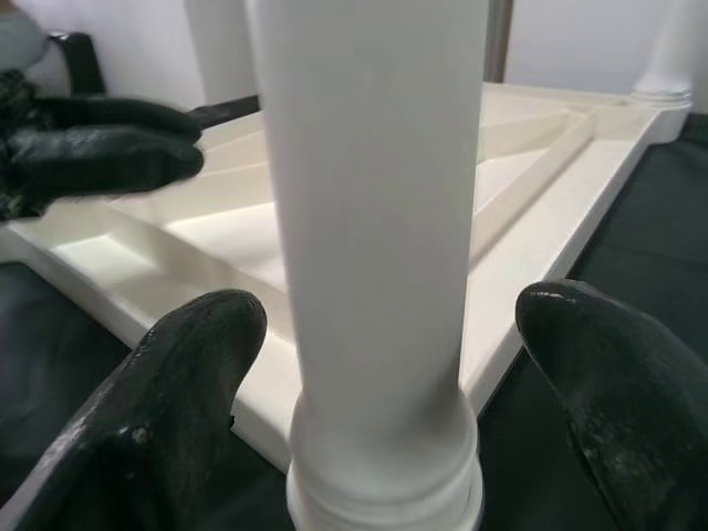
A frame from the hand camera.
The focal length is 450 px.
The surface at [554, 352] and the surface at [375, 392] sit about 3.5 cm from each other.
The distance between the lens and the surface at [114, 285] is 25.0 cm.
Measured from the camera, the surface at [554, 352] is 8.6 cm away.
